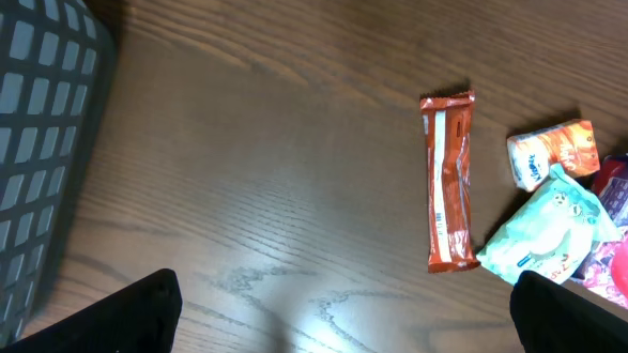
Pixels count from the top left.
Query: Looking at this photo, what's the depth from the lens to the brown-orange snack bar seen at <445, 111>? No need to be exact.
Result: Approximately 337 millimetres
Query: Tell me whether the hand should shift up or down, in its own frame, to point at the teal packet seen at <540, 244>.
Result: Down
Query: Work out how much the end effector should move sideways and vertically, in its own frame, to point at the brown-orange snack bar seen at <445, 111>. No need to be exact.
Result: 98 millimetres right; 28 millimetres down
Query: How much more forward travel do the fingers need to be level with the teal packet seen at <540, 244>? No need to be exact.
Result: Approximately 190 millimetres
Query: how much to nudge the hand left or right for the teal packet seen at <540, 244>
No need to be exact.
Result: 186 millimetres right
